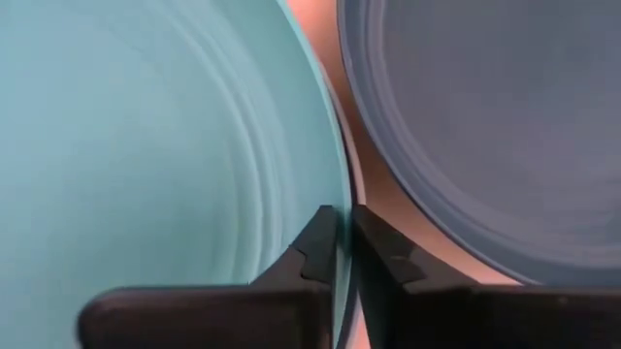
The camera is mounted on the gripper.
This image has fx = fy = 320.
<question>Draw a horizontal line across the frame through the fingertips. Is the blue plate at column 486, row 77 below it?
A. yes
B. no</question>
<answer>B</answer>
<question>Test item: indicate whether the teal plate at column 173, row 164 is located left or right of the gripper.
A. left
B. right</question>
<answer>A</answer>
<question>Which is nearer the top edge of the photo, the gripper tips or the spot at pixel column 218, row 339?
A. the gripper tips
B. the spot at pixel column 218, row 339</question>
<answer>A</answer>
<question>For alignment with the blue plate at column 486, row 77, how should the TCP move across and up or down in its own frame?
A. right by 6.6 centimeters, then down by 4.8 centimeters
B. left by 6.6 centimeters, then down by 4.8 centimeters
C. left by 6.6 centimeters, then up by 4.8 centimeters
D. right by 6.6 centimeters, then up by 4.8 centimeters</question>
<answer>D</answer>
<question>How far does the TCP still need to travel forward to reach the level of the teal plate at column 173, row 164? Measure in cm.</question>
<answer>1.9 centimeters</answer>
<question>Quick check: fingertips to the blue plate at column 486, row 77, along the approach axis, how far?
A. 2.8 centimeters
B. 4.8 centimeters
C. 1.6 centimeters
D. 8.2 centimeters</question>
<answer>B</answer>
